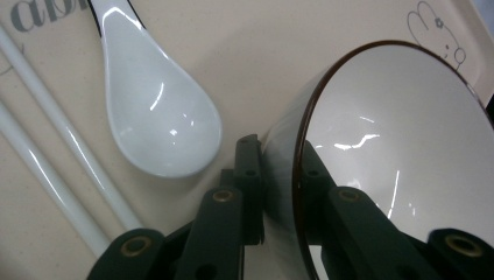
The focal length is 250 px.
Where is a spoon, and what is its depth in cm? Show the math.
Position in the image: (163, 116)
Endpoints: (109, 117), (173, 62)
Size in pixels = √((173 − 109)² + (117 − 62)²) = 84 px
Physical size ≈ 3.8 cm
Distance from the camera = focal length × physical size ÷ size in pixels = 250 × 3.8 ÷ 84 = 11.3 cm
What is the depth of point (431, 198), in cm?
14.8
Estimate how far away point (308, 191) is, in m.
0.075
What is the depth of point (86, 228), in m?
0.100
